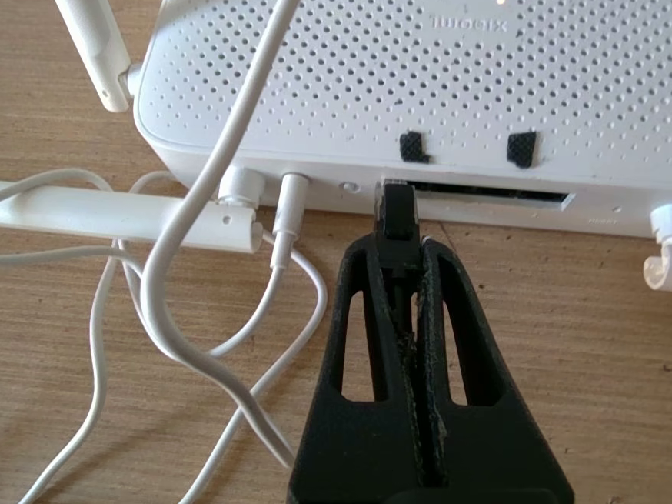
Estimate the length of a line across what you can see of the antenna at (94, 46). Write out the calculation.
Real size: about 1.5 cm
Opposite edges: (79, 54), (121, 35)
Apparent size = sqrt((121 - 79)^2 + (54 - 35)^2) = 46 px
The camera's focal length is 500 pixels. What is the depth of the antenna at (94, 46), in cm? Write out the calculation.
Distance from the camera = focal length * real size / apparent size = 500 * 1.5 / 46 = 16.3 cm
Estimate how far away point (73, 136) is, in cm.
20.9
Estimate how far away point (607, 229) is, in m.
0.178
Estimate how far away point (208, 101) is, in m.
0.162
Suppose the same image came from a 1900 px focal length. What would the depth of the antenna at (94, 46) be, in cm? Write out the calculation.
Distance from the camera = focal length * real size / apparent size = 1900 * 1.5 / 46 = 62.0 cm
